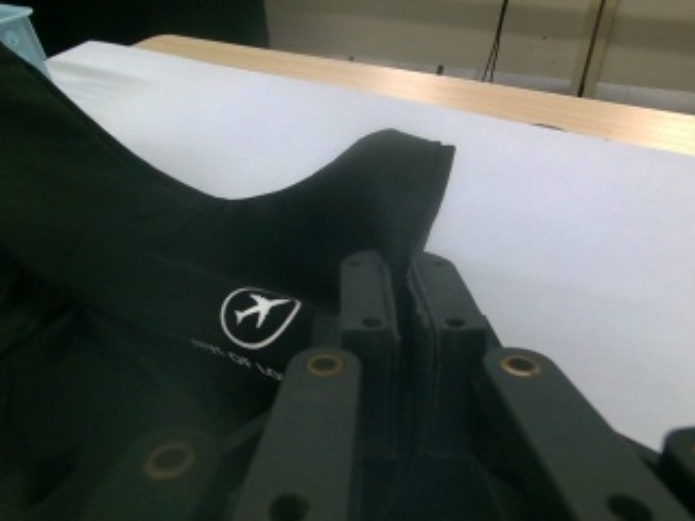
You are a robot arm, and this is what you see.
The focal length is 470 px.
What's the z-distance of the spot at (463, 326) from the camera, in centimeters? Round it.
roughly 8 cm
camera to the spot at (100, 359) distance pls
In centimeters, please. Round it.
roughly 17 cm
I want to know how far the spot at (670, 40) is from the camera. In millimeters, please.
roughly 1143 mm
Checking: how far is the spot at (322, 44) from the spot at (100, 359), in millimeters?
roughly 1577 mm
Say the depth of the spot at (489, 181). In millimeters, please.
roughly 293 mm
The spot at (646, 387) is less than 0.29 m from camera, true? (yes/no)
yes
